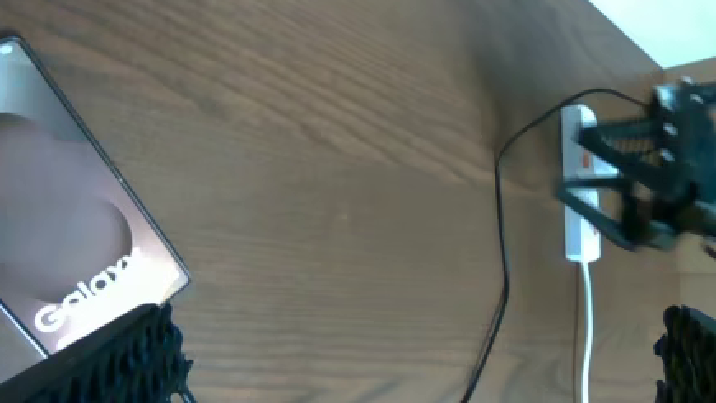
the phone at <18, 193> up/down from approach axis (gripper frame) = down 6 centimetres
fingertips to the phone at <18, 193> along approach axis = 15 centimetres
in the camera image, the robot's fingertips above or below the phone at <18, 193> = below
